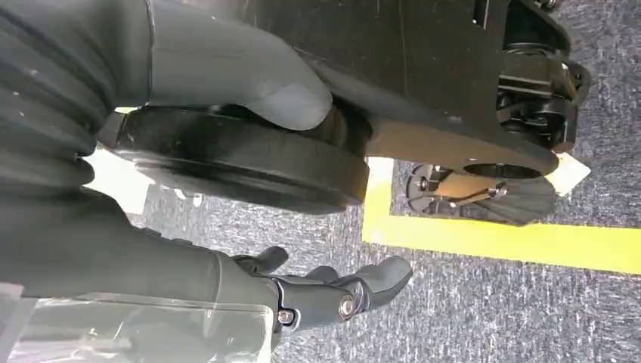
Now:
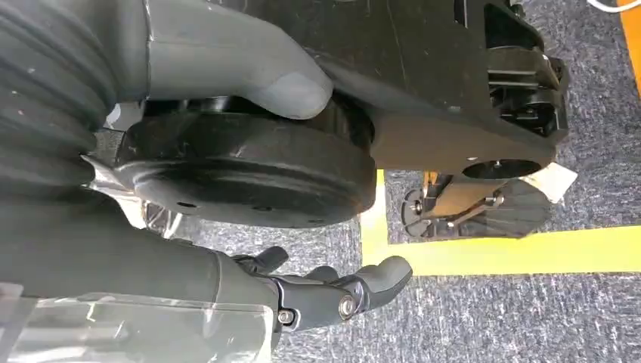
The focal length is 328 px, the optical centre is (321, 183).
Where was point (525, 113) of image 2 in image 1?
[535, 119]
